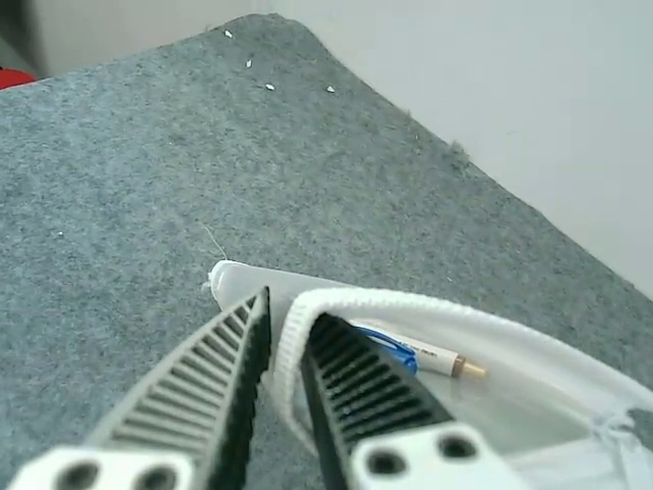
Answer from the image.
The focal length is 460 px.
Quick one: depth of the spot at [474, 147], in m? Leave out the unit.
0.467

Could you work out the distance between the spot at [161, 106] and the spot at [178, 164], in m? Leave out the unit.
0.074

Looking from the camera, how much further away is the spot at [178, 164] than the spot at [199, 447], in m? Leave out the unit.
0.313

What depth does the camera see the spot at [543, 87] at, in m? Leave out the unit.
0.402

